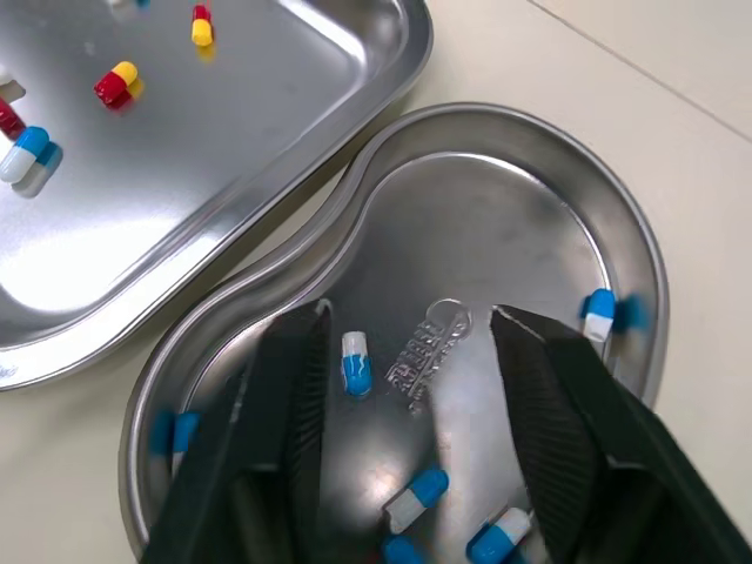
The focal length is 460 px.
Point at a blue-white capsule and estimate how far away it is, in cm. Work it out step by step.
Pixel: (355, 362)
Edges: (356, 331), (356, 396)
Span in the image = 396 - 331 = 65 px
Physical span ≈ 2.1 cm
Depth = focal length × physical span / span in the image = 460 × 2.1 / 65 = 14.9 cm
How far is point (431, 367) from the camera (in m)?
0.15
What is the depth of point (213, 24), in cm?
19.8
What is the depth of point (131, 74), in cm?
17.6
